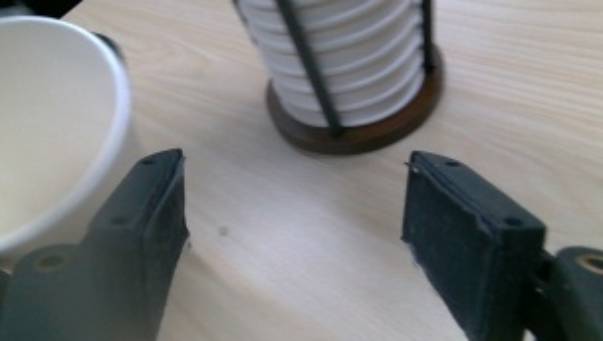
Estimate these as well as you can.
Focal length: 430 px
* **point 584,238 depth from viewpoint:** 0.185 m
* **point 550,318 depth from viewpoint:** 0.070 m
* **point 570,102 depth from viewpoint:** 0.225 m
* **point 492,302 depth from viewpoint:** 0.076 m
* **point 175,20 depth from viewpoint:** 0.393 m
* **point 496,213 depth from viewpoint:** 0.077 m
